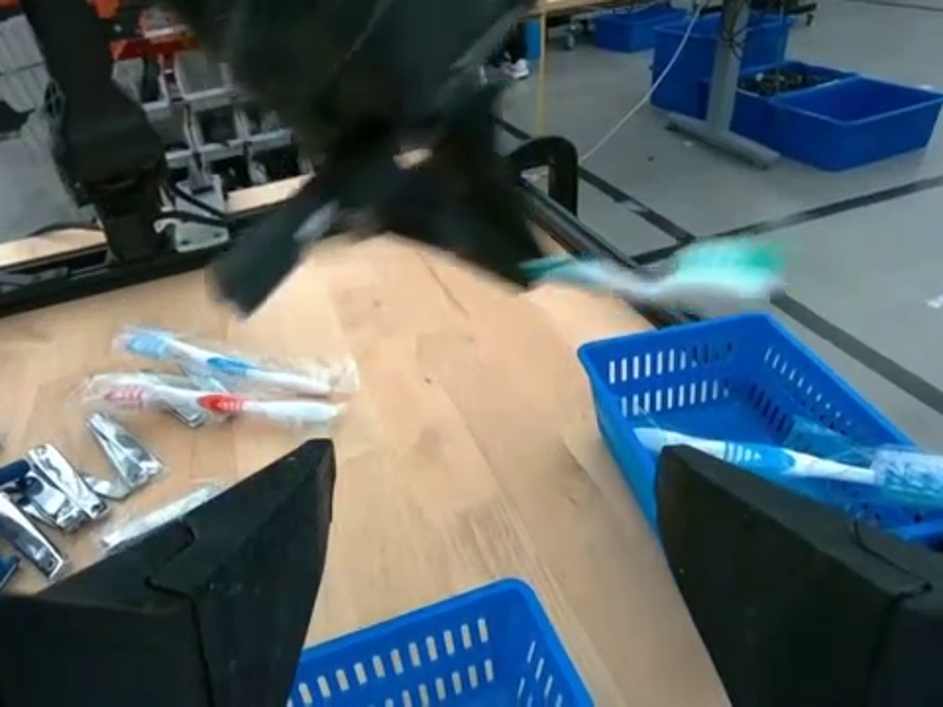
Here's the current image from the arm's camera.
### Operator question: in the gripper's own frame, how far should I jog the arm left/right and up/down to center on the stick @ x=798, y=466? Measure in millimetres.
156 right and 91 down

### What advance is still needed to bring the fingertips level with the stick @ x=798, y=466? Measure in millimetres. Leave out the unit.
155

